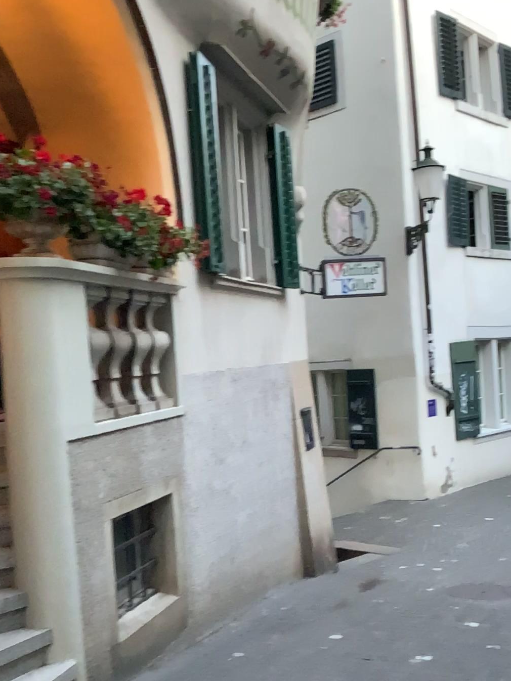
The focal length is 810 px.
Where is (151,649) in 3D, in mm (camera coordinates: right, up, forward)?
(-621, -1837, 4753)

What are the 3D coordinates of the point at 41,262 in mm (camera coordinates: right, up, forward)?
(-1063, 384, 4085)

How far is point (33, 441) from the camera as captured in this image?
13.4 ft

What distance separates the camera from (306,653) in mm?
4833

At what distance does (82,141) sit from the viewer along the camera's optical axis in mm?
4196

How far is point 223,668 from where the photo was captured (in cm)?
457

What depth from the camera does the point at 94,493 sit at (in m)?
4.35

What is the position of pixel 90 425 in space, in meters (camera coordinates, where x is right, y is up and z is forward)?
(-0.88, -0.46, 4.34)

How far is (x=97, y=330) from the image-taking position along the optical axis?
4788mm

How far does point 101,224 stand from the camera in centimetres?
446

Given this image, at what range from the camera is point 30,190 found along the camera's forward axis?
3993 mm

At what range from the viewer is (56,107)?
4.24m
